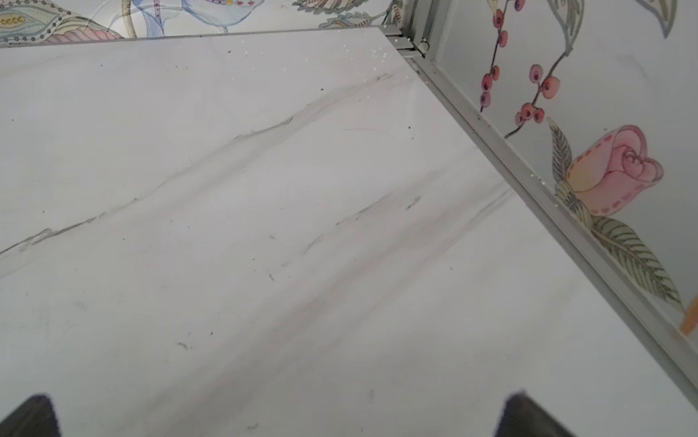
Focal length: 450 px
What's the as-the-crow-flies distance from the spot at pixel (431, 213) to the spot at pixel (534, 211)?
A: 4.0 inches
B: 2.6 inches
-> B
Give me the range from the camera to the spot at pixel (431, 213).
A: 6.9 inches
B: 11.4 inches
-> B
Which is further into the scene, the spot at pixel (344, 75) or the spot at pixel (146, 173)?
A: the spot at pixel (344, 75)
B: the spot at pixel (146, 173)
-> A
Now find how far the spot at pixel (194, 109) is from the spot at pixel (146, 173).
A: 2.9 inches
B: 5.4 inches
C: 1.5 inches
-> A
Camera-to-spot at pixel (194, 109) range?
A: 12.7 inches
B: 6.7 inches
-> A
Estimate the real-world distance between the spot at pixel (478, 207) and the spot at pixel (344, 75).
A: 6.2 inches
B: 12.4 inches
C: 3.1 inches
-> A
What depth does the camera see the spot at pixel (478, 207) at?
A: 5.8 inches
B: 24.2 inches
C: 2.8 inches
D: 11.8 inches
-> D
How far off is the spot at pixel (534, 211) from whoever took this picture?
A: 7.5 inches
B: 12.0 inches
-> B
